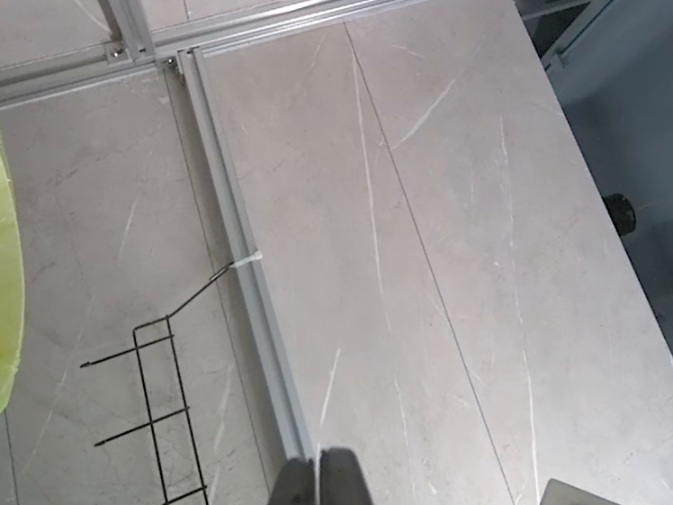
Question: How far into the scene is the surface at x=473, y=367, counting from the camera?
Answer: 75cm

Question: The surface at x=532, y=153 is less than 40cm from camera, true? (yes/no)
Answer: No

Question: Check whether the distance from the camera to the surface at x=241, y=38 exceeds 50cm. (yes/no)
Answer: Yes

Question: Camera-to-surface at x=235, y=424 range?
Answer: 71cm

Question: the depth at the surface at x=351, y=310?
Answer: 74cm

